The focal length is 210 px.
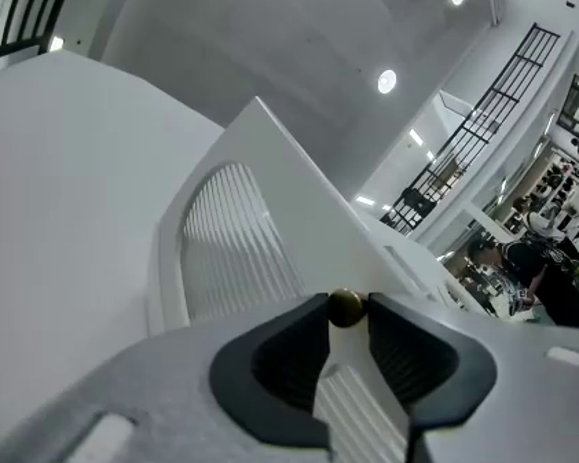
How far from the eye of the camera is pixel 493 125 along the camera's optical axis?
2.88m

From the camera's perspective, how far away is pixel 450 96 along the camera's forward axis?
3768 mm

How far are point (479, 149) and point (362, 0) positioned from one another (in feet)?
14.68

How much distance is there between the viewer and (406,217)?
4789mm

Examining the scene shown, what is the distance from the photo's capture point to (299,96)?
14.064 feet

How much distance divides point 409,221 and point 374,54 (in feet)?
14.55

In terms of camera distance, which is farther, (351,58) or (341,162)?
(341,162)

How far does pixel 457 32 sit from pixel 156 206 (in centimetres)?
743.4

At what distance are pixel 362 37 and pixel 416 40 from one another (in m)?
1.60

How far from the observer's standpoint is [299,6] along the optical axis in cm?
274.0

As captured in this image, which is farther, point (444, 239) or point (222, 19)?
point (444, 239)

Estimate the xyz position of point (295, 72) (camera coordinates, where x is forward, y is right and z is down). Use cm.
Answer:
(383.1, -6.2, -348.9)

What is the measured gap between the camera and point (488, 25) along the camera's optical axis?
220.7 centimetres

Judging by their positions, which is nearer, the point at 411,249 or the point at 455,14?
the point at 411,249

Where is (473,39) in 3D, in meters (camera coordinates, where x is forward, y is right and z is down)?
(2.786, 5.009, -5.532)

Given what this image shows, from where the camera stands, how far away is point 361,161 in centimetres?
569.4

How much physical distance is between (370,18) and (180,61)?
421.4 cm

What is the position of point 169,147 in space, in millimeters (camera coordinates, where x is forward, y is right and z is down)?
(1059, -673, -424)

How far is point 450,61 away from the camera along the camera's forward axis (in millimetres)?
3472

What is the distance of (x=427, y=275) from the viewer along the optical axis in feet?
5.48

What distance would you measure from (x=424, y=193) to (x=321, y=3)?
506.6 centimetres
